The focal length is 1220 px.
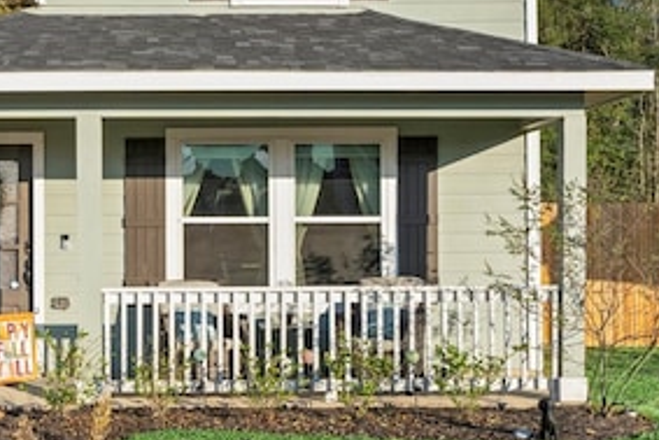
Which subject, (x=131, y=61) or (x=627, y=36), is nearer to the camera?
(x=131, y=61)

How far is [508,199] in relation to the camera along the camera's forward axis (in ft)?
37.0

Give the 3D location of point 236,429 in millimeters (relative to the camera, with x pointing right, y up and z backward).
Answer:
(-622, -1391, -8173)

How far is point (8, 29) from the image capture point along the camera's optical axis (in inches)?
404

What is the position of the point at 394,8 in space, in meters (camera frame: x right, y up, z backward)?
(0.59, 1.95, -11.33)

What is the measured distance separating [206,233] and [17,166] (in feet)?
5.98

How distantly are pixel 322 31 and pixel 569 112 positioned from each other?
218 centimetres

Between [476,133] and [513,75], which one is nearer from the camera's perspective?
[513,75]

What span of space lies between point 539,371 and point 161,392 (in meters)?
2.98

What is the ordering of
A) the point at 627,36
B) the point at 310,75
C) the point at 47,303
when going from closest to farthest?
the point at 310,75
the point at 47,303
the point at 627,36

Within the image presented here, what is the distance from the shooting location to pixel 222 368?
369 inches

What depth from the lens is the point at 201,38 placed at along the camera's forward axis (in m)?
10.0

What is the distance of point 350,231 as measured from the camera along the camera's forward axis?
35.8 feet

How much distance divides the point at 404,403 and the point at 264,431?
1606 mm

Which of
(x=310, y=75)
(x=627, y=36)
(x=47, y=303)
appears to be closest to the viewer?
(x=310, y=75)

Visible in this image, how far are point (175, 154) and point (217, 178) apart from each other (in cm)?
43

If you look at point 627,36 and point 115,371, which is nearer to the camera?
point 115,371

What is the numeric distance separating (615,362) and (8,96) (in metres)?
6.85

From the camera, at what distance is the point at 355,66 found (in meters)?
9.27

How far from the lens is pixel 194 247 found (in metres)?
10.7

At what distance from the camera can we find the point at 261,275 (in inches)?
424

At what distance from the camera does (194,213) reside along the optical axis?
10754 mm

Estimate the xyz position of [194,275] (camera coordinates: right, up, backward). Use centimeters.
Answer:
(-119, -49, -1072)
